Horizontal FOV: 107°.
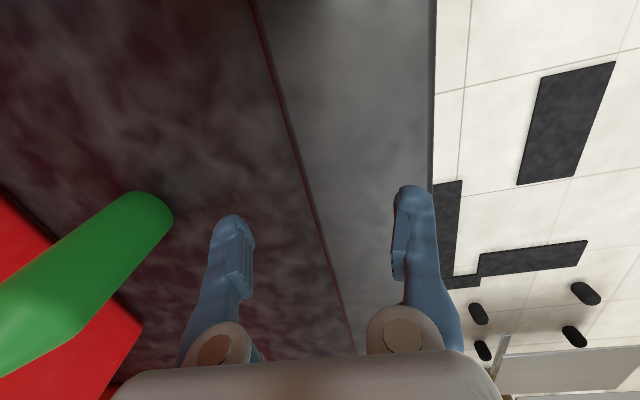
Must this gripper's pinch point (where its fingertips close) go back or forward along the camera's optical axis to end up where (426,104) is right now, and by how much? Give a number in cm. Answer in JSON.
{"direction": "forward", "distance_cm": 8.7}

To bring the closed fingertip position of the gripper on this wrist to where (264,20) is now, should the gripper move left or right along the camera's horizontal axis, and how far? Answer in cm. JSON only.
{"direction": "left", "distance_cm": 4.2}

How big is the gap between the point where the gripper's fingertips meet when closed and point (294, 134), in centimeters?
13.0

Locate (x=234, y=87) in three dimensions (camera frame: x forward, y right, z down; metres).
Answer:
(0.253, -0.091, -0.119)

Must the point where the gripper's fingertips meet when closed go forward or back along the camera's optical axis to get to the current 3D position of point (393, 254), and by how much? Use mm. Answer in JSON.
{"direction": "back", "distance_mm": 40}

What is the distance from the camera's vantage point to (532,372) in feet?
5.305

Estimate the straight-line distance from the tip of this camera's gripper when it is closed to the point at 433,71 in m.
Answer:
0.168

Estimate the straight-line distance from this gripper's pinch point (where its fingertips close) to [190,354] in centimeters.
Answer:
7.5

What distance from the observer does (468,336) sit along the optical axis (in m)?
2.163

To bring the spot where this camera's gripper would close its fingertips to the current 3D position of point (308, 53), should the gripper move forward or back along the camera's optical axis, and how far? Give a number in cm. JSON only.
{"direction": "forward", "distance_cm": 6.9}

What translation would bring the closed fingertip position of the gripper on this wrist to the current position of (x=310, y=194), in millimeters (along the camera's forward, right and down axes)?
(142, -10, -15)

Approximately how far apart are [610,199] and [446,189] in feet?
3.110

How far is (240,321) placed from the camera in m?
0.493

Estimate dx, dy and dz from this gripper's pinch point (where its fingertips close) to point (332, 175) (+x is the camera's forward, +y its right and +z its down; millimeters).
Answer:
(128, 13, -35)

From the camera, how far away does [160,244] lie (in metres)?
0.381

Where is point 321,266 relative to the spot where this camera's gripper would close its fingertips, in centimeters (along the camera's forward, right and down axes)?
(27.5, 0.3, 10.2)

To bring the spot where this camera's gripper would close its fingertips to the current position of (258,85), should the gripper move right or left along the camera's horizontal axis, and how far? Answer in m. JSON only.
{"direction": "left", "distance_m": 0.065}

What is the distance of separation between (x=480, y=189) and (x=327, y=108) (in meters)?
1.449

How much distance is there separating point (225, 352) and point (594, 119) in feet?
5.660

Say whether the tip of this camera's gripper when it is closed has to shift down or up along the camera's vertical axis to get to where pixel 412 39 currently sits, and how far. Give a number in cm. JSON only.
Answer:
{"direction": "up", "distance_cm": 13.3}
